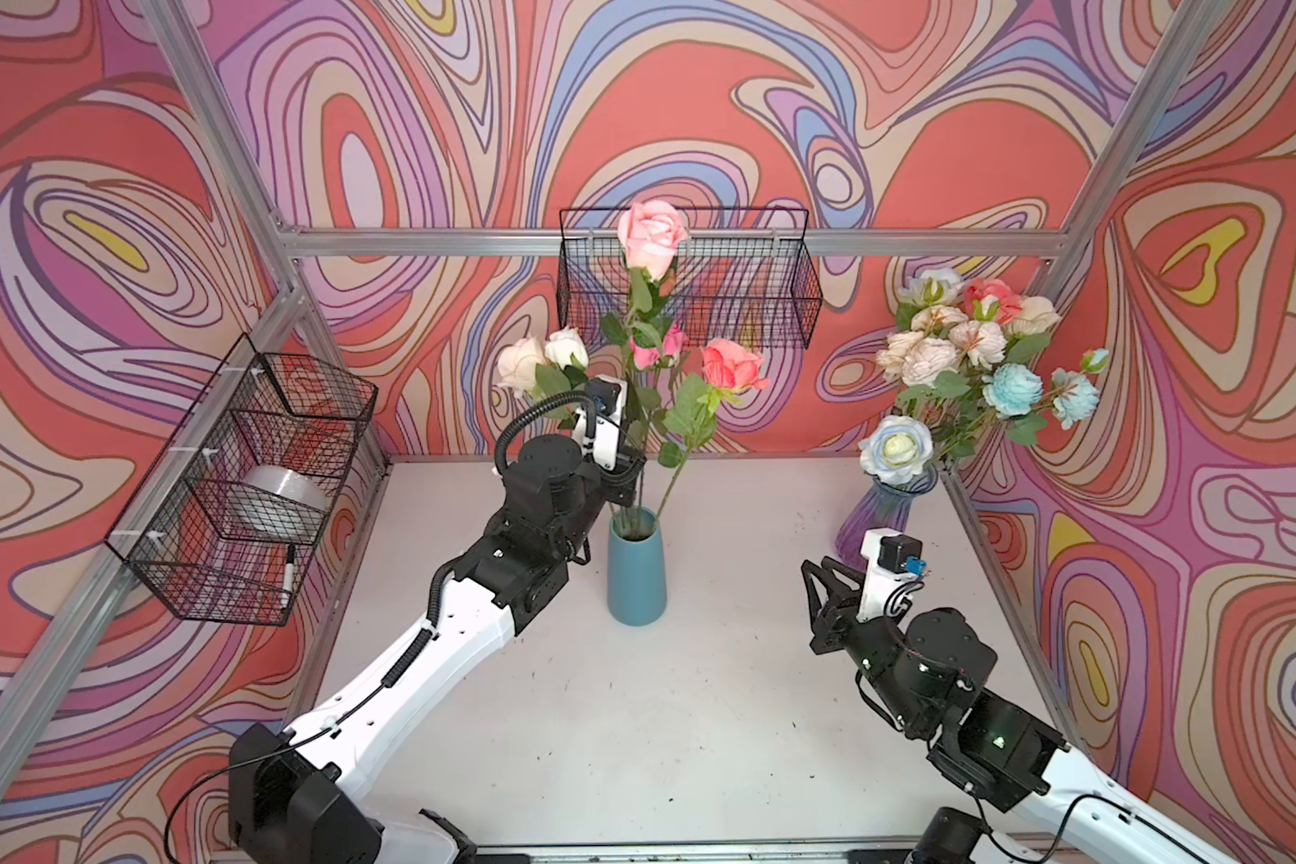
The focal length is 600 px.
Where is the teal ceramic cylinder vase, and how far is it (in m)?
(637, 595), 0.991 m
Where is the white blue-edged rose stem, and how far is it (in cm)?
(899, 447), 72.0 cm
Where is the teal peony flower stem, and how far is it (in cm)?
(1014, 391), 79.6 cm
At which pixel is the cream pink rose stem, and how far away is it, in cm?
(1027, 327), 83.2 cm
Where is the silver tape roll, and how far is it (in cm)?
(297, 504), 71.6 cm
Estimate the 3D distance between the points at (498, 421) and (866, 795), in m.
0.91
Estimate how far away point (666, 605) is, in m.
1.01
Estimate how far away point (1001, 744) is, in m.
0.51
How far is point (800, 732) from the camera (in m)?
0.88
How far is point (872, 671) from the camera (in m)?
0.59
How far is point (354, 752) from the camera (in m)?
0.41
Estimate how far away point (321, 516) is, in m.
0.73
